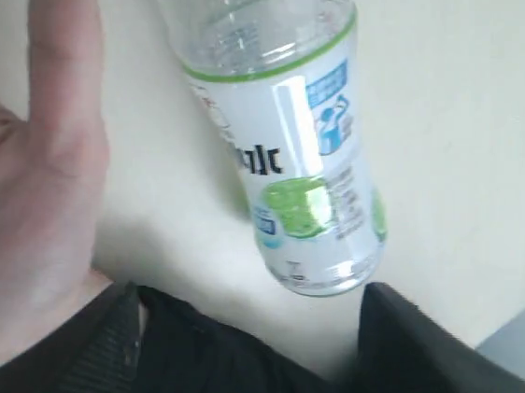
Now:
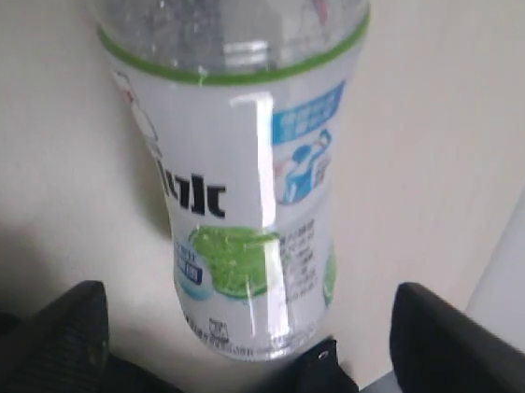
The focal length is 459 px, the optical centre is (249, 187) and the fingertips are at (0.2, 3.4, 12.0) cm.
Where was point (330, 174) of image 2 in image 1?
[357, 132]
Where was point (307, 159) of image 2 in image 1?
[333, 118]
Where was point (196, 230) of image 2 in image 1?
[265, 188]
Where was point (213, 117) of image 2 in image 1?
[262, 100]
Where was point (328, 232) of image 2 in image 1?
[368, 179]
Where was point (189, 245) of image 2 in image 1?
[261, 202]
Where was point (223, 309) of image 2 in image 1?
[295, 250]
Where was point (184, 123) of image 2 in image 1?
[244, 109]
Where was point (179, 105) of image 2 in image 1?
[240, 97]
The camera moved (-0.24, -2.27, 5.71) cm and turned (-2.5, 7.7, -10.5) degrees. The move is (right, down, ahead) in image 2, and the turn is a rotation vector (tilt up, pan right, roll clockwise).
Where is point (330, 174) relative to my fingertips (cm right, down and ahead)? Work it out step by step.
In image 1: (357, 132)
Lens distortion: small
Without the rotation = (357, 132) rotated by (2.5, -7.7, 10.5) degrees = (304, 128)
Shift in y = 128 − 174 = -46 px
Pixels from centre = 128 − 187 = -59 px
Depth = (focal length × move down − pixels from centre × move ahead) / shift = (459 × (-2.27) − (-59) × 5.71) / (-46) = (-1041.93 − (-336.89)) / (-46) = -705.04 / (-46) = 15.3 cm
Right of the camera = (x − centre x) × depth / focal length = (330 − 249) × 15.3 / 459 = 2.7 cm
Down from the camera = (y − centre y) × depth / focal length = (174 − 187) × 15.3 / 459 = -0.4 cm
Offset = (right, down, depth) − fingertips = (2.7, -0.4, 15.3) − (0.2, 3.4, 12.0) = (2.5, -3.8, 3.3) cm
Would closing now pinch that exact spot? no
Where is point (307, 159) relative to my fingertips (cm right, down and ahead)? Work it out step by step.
In image 1: (333, 118)
Lens distortion: small
Without the rotation = (333, 118) rotated by (2.5, -7.7, 10.5) degrees = (284, 110)
Shift in y = 110 − 159 = -49 px
Pixels from centre = 110 − 187 = -77 px
Depth = (focal length × move down − pixels from centre × move ahead) / shift = (459 × (-2.27) − (-77) × 5.71) / (-49) = (-1041.93 − (-439.67)) / (-49) = -602.26 / (-49) = 12.3 cm
Right of the camera = (x − centre x) × depth / focal length = (307 − 249) × 12.3 / 459 = 1.6 cm
Down from the camera = (y − centre y) × depth / focal length = (159 − 187) × 12.3 / 459 = -0.8 cm
Offset = (right, down, depth) − fingertips = (1.6, -0.8, 12.3) − (0.2, 3.4, 12.0) = (1.4, -4.2, 0.3) cm
Would closing now pinch that exact spot? no
